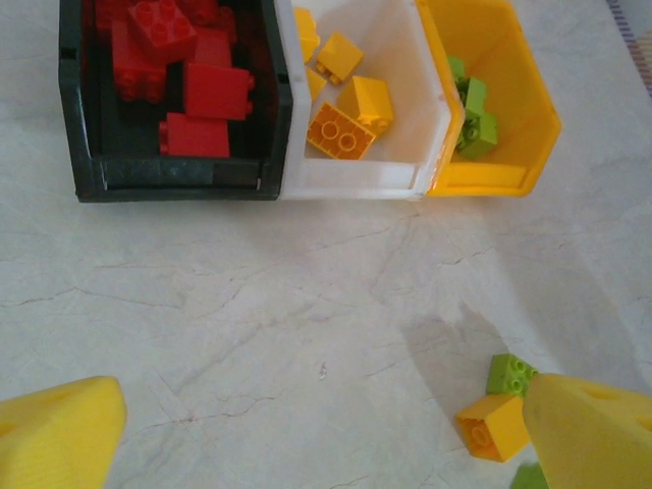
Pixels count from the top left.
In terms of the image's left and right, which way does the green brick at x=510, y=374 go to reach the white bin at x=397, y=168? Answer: left
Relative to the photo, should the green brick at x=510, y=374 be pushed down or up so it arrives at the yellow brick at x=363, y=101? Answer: up
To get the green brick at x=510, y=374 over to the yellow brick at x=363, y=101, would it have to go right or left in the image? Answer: left
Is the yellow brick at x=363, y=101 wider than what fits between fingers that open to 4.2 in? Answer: no
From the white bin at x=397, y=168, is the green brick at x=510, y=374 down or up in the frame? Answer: down
